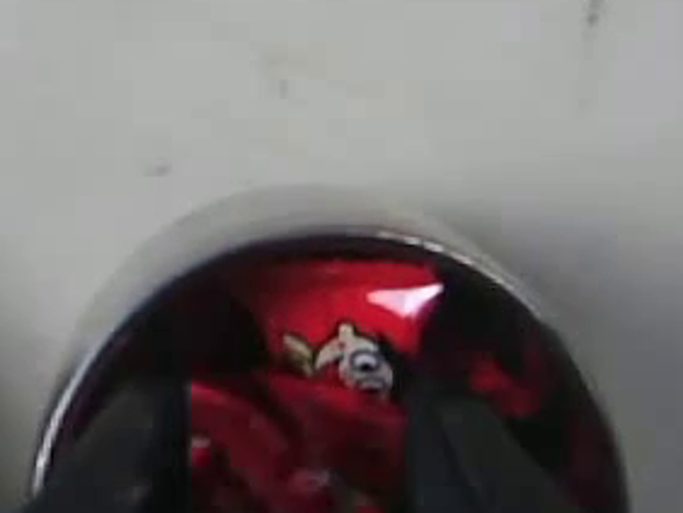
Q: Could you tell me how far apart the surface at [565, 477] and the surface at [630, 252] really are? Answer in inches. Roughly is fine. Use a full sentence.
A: From the surface at [565, 477] to the surface at [630, 252] it is 3 inches.
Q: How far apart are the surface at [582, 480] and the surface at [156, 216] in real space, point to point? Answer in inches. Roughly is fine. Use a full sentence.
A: The distance of the surface at [582, 480] from the surface at [156, 216] is about 4 inches.
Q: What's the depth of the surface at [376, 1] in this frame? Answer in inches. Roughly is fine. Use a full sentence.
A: The surface at [376, 1] is at a depth of 8 inches.
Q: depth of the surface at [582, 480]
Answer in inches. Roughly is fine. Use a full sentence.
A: The scene depth at the surface at [582, 480] is 6 inches.
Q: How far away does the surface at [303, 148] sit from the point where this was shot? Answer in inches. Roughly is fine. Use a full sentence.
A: Relative to the camera, the surface at [303, 148] sits at a depth of 8 inches.
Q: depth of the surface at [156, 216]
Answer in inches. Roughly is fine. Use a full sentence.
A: In this image, the depth of the surface at [156, 216] is roughly 8 inches.
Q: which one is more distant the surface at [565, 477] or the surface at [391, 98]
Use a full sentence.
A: Comparing the surface at [391, 98] and the surface at [565, 477], the more distant object is the surface at [391, 98].
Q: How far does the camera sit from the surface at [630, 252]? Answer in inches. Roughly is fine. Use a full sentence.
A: From the lens, the surface at [630, 252] is about 8 inches away.
